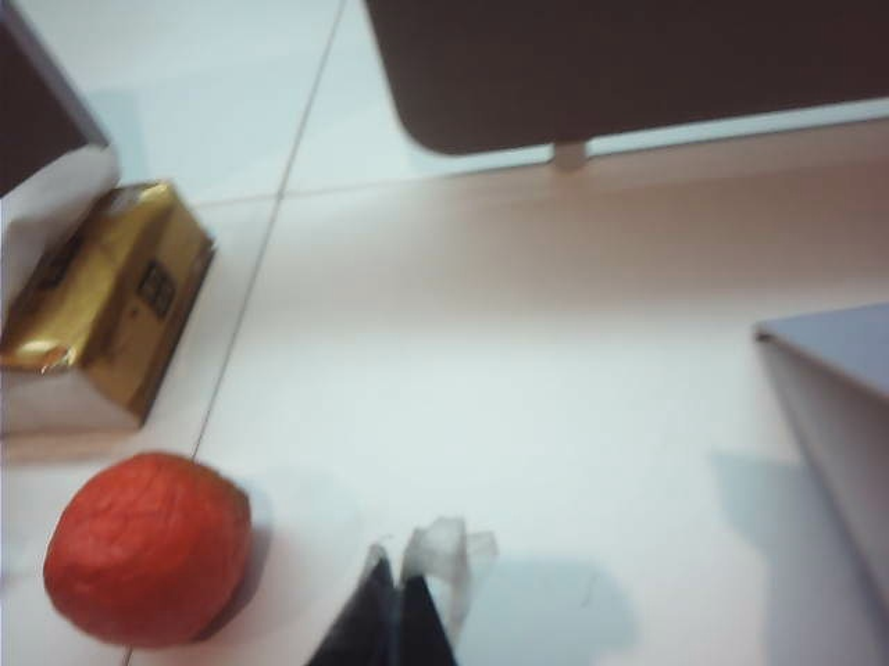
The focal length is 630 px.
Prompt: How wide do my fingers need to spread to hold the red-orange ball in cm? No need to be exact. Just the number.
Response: 7

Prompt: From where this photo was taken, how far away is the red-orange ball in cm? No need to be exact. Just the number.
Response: 22

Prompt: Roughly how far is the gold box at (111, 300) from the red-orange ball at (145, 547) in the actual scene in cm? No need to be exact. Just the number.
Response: 15

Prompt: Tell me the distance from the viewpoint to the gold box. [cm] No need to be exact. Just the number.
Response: 32

